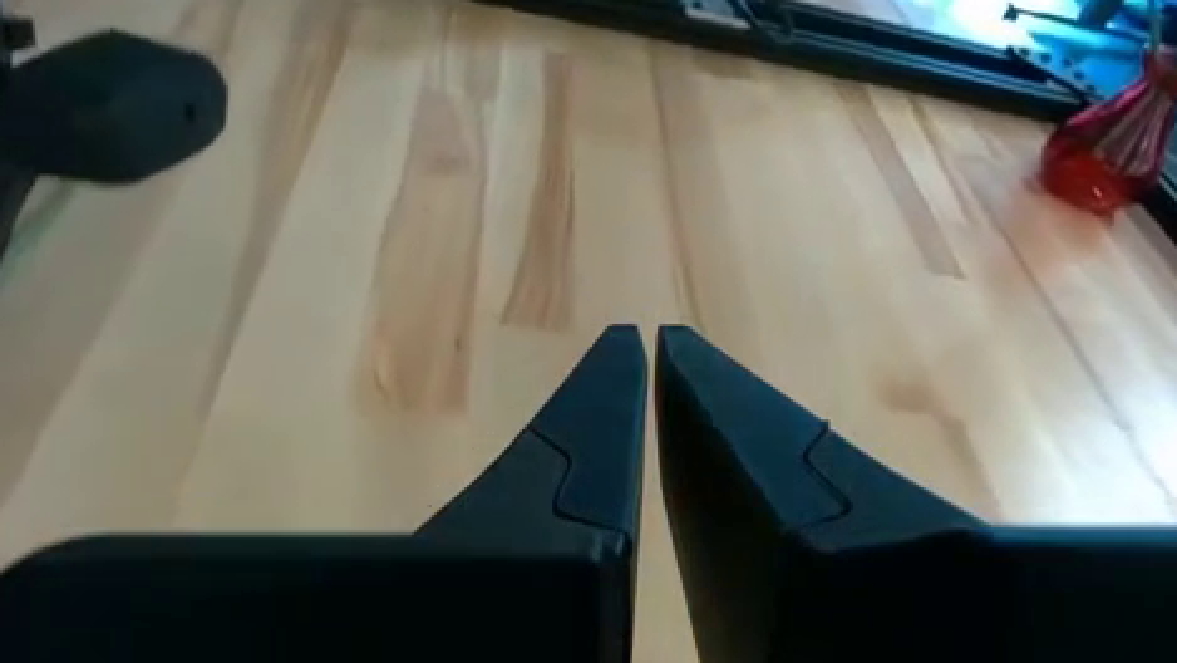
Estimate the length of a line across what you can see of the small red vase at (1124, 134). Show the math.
Real size ≈ 6.0 cm
Edge pixels: (1099, 105), (1160, 175)
Apparent size = √((1160 - 1099)² + (175 - 105)²) = 93 px
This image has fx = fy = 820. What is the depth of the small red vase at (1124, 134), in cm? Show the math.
Distance from the camera = focal length × real size / apparent size = 820 × 6.0 / 93 = 52.9 cm
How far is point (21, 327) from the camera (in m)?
0.283
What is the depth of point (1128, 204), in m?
0.529
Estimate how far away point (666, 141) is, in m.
0.470
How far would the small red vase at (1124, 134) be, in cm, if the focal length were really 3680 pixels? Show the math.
Distance from the camera = focal length × real size / apparent size = 3680 × 6.0 / 93 = 237.4 cm
